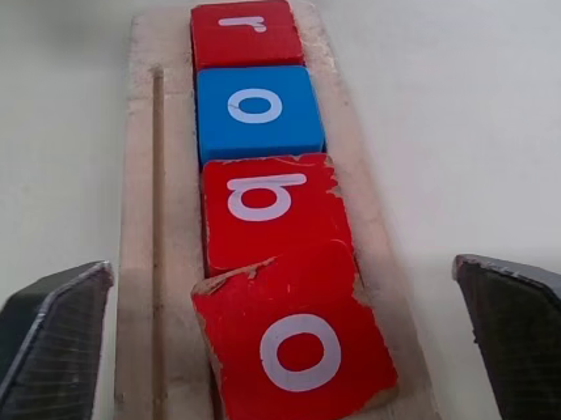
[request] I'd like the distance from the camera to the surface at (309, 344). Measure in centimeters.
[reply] 9.3 centimeters
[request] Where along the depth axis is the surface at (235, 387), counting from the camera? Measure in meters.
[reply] 0.089 meters
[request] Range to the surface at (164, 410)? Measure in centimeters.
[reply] 9.0 centimeters
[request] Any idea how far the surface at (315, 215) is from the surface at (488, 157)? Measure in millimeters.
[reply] 59 millimeters
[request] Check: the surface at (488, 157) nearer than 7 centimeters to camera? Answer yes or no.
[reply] no
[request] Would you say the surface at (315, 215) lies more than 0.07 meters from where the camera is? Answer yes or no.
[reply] yes
